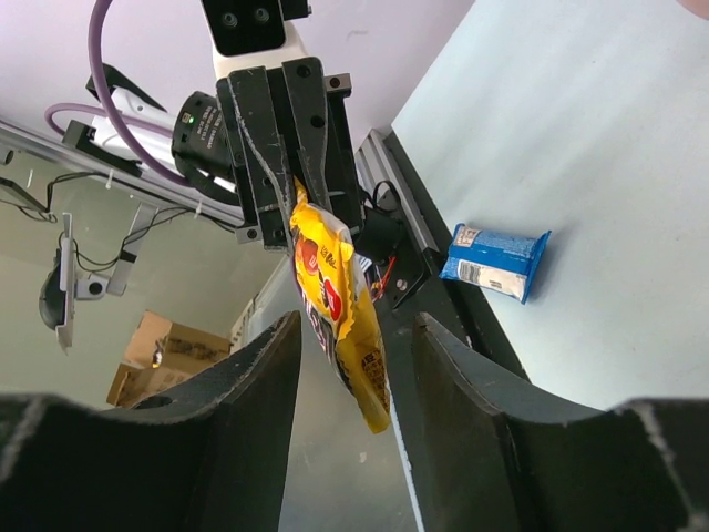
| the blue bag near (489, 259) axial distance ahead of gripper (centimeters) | 17.9 |
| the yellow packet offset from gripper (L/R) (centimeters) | left 0.4 |
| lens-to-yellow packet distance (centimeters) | 13.0 |
